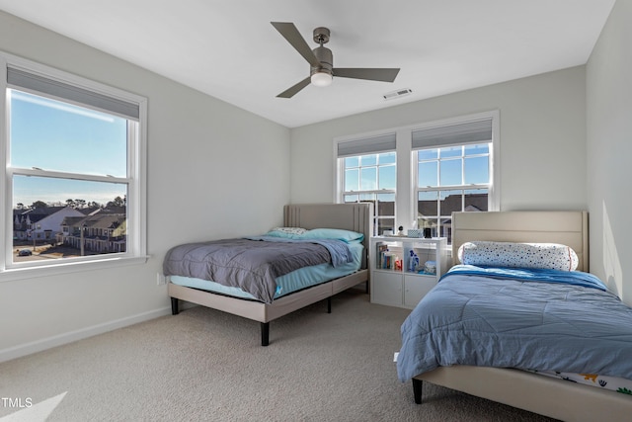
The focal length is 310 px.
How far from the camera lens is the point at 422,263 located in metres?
3.98

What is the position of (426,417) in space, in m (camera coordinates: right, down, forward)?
(0.60, 1.12, 1.67)

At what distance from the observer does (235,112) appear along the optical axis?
430 centimetres

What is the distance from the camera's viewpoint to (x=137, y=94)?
3.17 metres

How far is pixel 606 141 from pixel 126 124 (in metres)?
4.35

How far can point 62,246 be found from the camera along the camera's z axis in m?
2.73

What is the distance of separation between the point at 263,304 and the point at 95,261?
1.64 meters

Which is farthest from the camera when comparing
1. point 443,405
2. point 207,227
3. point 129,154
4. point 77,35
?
point 207,227

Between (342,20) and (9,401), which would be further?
(342,20)

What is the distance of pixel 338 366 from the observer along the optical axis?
2244 mm

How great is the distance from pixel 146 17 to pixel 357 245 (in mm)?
3169

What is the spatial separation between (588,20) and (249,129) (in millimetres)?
3762

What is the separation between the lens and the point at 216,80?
3.47m

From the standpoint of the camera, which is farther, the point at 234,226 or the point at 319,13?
the point at 234,226

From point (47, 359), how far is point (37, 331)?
0.97 ft

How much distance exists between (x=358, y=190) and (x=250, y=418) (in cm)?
352

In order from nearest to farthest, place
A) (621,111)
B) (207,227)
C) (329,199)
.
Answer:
(621,111), (207,227), (329,199)

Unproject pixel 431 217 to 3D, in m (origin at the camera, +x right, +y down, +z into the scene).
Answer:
(1.52, 0.09, 4.07)

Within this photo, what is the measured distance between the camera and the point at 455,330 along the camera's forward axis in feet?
5.29

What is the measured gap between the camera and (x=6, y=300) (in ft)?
7.67

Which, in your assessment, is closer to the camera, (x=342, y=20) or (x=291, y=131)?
(x=342, y=20)

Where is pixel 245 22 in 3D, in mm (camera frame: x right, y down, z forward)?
(-556, -1486, 2428)

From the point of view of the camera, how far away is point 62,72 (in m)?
2.62
